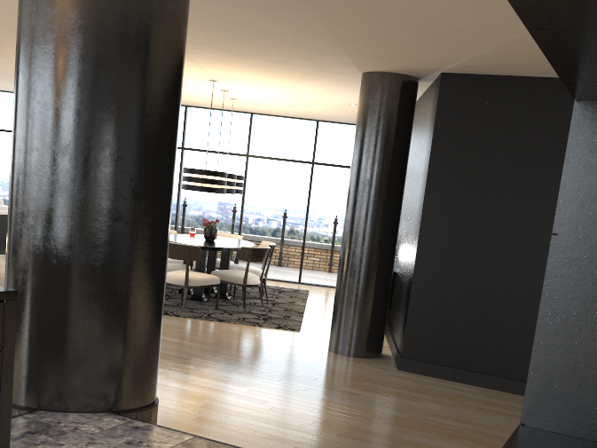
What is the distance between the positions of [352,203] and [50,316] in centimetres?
406

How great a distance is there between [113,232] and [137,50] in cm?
95

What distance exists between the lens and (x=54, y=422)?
4.01 metres

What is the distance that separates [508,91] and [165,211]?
373cm

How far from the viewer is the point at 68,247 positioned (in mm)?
4168

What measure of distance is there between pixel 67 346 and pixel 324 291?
871 cm

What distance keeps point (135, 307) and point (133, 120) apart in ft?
3.31

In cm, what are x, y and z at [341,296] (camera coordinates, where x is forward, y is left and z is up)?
(775, -42, -72)

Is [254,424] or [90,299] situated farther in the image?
[254,424]

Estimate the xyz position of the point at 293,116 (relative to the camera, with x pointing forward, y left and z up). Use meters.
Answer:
(13.24, 0.09, 1.74)

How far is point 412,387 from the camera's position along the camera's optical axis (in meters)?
6.68

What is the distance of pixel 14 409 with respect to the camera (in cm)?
422

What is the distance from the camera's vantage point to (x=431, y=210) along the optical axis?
284 inches

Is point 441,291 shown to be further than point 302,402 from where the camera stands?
Yes

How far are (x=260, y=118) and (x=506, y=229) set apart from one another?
7.07m

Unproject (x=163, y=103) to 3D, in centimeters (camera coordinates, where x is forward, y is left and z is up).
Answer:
(436, 73, 64)

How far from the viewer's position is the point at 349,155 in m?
13.3

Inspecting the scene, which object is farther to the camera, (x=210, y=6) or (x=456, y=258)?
(x=456, y=258)

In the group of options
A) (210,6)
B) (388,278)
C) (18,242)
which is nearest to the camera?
(18,242)

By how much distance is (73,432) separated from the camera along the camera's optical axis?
389 centimetres

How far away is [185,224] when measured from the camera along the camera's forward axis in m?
13.5

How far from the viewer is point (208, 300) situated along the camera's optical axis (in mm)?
10081

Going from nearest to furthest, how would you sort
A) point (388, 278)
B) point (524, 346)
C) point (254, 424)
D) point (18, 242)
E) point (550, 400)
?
point (550, 400), point (18, 242), point (254, 424), point (524, 346), point (388, 278)
